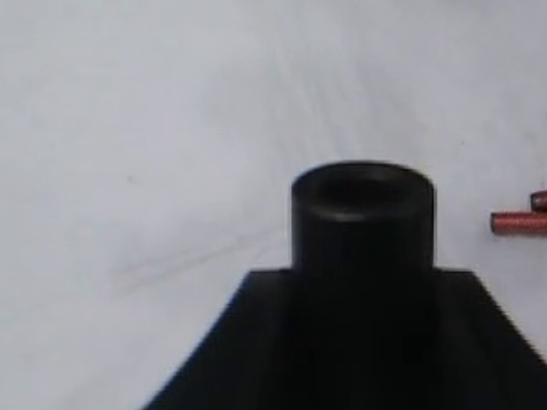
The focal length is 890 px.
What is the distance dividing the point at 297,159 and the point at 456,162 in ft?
0.23

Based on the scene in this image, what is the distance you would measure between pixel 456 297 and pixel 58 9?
350mm

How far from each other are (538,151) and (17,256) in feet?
0.73

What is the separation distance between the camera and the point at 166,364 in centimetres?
35.8

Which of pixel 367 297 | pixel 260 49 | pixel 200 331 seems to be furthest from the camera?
pixel 260 49

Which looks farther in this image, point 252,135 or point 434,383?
point 252,135

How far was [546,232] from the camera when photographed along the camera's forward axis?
36.4 centimetres

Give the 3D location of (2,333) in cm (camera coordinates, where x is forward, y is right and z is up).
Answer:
(36.6, -10.4, -4.8)

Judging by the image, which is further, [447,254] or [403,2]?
[403,2]

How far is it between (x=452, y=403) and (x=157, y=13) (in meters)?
0.34

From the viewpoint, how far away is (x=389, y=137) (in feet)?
1.26

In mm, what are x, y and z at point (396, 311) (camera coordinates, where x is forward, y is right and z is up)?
(107, 15, -13)

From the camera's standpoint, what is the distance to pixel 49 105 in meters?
0.40

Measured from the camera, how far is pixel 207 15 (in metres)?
0.41

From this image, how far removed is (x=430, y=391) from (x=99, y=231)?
0.28 meters

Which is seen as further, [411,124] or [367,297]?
[411,124]

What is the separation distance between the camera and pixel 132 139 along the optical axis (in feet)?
1.29

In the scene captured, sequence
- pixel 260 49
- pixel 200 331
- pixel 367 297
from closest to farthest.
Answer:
pixel 367 297 → pixel 200 331 → pixel 260 49

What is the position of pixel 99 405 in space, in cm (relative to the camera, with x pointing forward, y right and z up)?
(35.5, -6.4, -7.4)

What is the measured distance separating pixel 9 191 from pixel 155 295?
78 mm

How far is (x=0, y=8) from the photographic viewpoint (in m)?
0.42

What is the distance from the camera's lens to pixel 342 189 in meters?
0.11

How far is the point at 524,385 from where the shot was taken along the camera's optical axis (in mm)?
87
